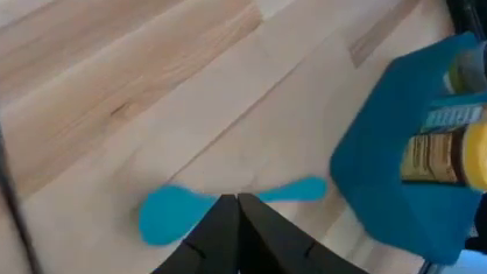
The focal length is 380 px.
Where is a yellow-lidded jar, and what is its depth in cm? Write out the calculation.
Location: (458, 155)
Opposite edges: (456, 127), (456, 183)
Span in the image = 183 - 127 = 56 px
Physical span ~ 4.0 cm
Depth = focal length * physical span / span in the image = 380 * 4.0 / 56 = 27.1 cm
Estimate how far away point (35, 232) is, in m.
0.20
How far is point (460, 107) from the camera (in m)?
0.31
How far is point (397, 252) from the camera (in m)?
0.38
